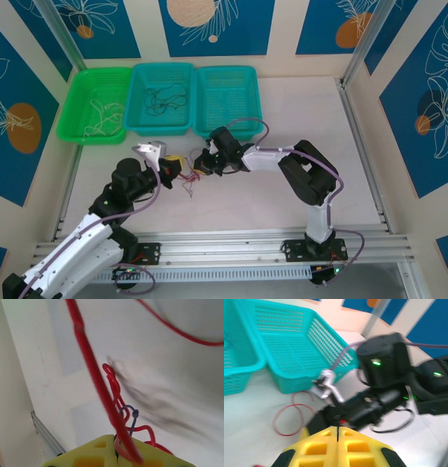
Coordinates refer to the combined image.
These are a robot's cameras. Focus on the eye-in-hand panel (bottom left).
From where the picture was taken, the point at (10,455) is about 23.6 inches away.
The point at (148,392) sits 5.4 inches from the camera.
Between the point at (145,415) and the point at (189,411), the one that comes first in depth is the point at (189,411).
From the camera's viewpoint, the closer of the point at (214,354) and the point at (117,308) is the point at (214,354).
